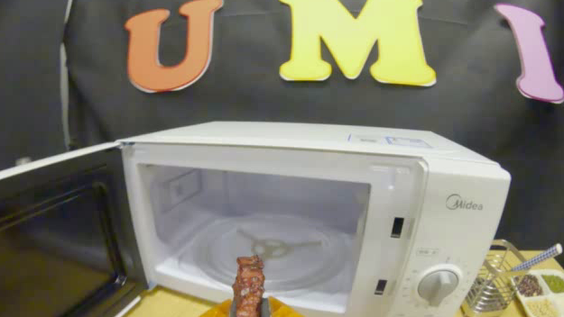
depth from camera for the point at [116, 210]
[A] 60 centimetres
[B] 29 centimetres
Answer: [B]
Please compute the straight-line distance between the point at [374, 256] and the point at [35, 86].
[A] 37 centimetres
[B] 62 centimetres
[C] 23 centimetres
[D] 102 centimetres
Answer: [D]
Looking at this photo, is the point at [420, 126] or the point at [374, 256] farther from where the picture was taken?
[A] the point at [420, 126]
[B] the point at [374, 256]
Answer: [A]
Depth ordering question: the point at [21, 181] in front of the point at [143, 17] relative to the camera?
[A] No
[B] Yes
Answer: [B]
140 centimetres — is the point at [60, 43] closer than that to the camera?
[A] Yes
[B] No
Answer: [A]
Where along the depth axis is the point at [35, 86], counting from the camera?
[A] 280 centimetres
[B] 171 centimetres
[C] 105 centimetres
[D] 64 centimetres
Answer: [D]
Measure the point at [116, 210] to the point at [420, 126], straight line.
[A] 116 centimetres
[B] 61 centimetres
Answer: [B]
